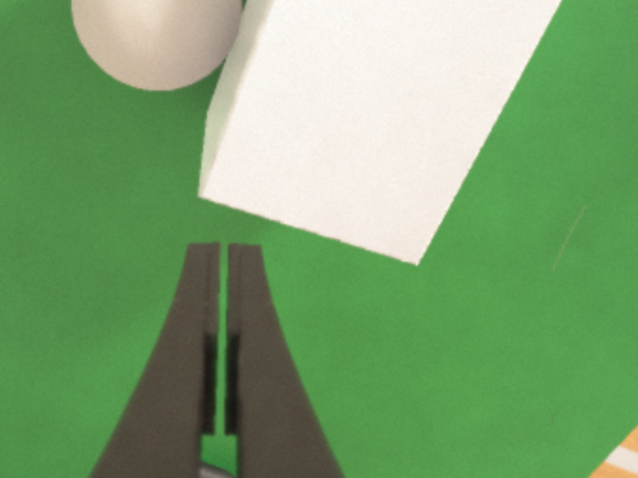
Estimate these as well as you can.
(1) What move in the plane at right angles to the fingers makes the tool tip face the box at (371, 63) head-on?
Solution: That's 29 mm right and 26 mm up.
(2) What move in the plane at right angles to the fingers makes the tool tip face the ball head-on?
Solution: That's 15 mm left and 35 mm up.
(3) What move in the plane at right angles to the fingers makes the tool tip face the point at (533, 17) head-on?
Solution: That's 59 mm right and 35 mm up.
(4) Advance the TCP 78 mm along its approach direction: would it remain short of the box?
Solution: No
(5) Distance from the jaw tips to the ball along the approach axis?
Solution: 57 mm more.
